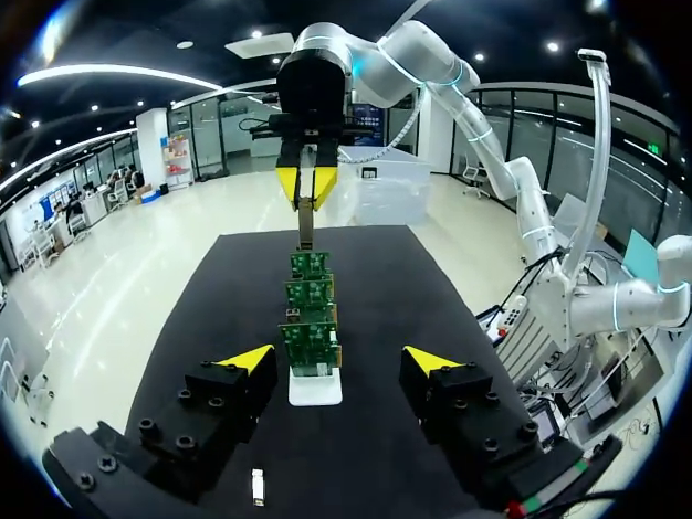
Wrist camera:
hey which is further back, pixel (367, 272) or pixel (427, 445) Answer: pixel (367, 272)
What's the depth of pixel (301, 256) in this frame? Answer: 37.0 cm
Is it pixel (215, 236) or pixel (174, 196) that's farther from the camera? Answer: pixel (174, 196)
